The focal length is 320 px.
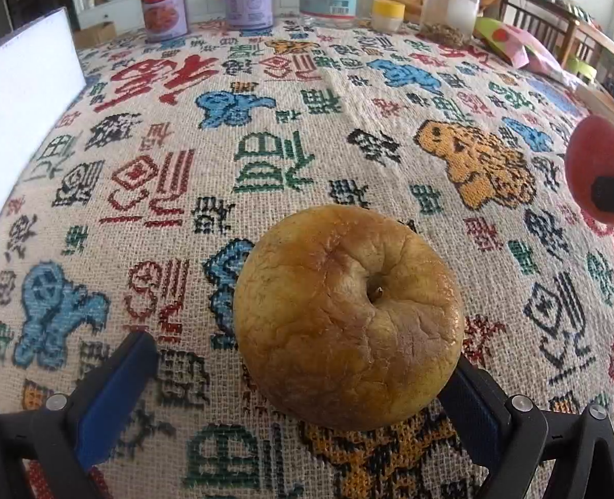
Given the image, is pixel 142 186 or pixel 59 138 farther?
pixel 59 138

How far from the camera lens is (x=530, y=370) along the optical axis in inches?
4.06

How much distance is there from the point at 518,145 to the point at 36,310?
33.5 centimetres

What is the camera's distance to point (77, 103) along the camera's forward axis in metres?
0.220

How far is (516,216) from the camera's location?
15.5 cm

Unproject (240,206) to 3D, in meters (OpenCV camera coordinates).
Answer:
(-0.031, -0.020, 0.147)

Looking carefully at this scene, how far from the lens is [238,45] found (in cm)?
28.8

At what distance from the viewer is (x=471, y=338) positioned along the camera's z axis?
11.3cm

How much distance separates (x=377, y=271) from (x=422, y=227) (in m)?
0.082

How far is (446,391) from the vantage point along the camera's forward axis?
0.283 feet

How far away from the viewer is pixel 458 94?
0.242 meters

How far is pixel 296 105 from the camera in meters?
0.207

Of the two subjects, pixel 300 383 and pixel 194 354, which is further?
pixel 194 354

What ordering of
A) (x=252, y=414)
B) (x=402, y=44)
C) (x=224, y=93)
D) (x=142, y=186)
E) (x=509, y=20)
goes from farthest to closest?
1. (x=509, y=20)
2. (x=402, y=44)
3. (x=224, y=93)
4. (x=142, y=186)
5. (x=252, y=414)

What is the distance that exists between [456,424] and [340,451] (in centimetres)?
3.8

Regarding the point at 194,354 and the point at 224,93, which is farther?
the point at 224,93

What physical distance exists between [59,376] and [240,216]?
0.359ft

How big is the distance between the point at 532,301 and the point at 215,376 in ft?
0.471

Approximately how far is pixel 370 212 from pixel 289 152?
103 mm

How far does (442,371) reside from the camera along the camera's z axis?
66mm

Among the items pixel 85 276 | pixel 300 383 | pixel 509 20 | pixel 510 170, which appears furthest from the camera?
pixel 509 20

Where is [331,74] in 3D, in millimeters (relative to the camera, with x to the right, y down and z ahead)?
(22, -147, 238)

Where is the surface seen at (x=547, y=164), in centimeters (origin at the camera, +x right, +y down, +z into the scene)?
(18.2, -6.2, 18.1)
